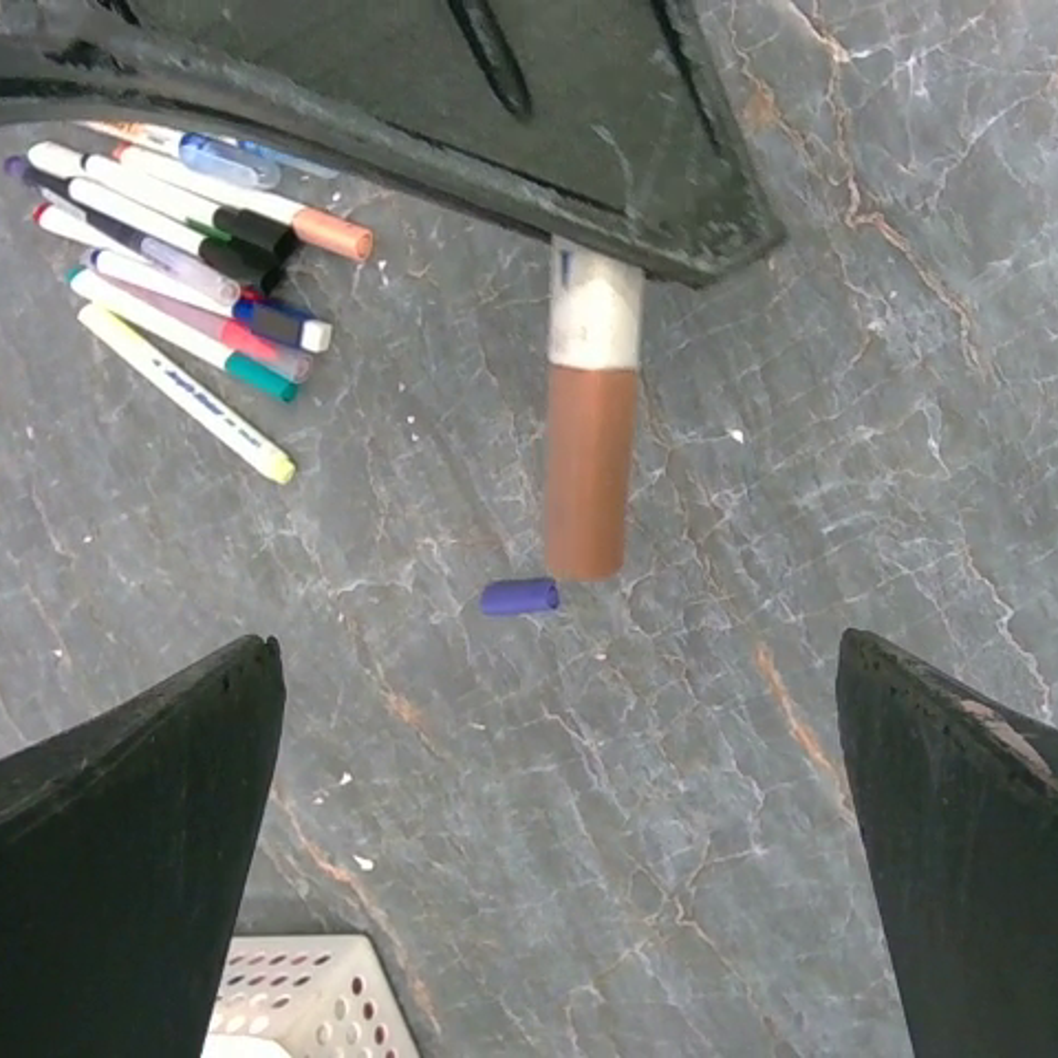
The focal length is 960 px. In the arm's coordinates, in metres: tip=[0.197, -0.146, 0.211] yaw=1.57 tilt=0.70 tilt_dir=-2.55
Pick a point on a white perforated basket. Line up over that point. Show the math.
White perforated basket: at (303, 997)
Where the gripper would land: (809, 417)
Gap right in the image ≈ -0.202 m
Gap up in the image ≈ -0.280 m
Image right, in the arm's axes = (cos(yaw), sin(yaw)) = (cos(1.57), sin(1.57)) = (0.001, 1.000)
Image up, in the arm's axes = (-sin(yaw), cos(yaw)) = (-1.000, 0.001)
Move = gap right × image right + gap up × image up = -0.202 × (0.001, 1.000) + (-0.280) × (-1.000, 0.001) = (0.280, -0.202) m
Target = tip + move = (0.197, -0.146) + (0.280, -0.202) = (0.477, -0.348) m
Distance to move = √(0.280² + (-0.202)²) = 0.345 m
Already lined up (within 0.02 m)? 0.345 ≥ 0.02, so no
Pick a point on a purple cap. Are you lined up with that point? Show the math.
Purple cap: at (510, 596)
Where the gripper would land: (809, 417)
Gap right in the image ≈ -0.111 m
Gap up in the image ≈ -0.079 m
Image right, in the arm's axes = (cos(yaw), sin(yaw)) = (cos(1.57), sin(1.57)) = (0.001, 1.000)
Image up, in the arm's axes = (-sin(yaw), cos(yaw)) = (-1.000, 0.001)
Move = gap right × image right + gap up × image up = -0.111 × (0.001, 1.000) + (-0.079) × (-1.000, 0.001) = (0.079, -0.111) m
Target = tip + move = (0.197, -0.146) + (0.079, -0.111) = (0.276, -0.257) m
Distance to move = √(0.079² + (-0.111)²) = 0.136 m
Lined up (within 0.02 m)? 0.136 ≥ 0.02, so no
